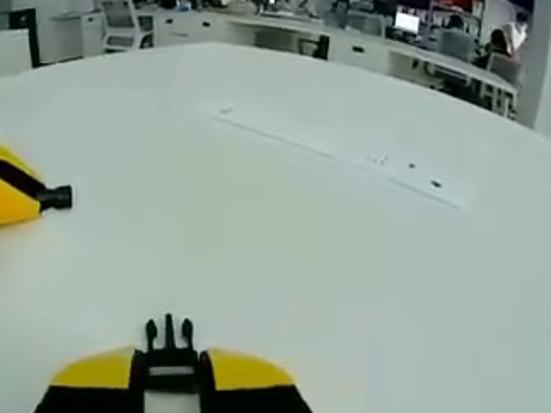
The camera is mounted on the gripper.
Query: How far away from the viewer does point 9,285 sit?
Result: 13.5 cm
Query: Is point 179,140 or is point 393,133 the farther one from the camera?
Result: point 393,133
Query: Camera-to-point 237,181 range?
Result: 25.6 cm
